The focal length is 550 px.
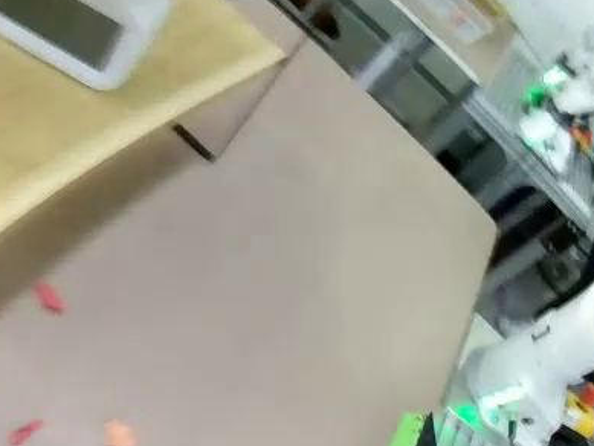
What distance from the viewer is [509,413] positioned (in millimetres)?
711

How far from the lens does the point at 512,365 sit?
0.710 metres

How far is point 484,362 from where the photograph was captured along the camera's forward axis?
0.734 meters

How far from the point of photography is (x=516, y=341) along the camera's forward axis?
735 millimetres
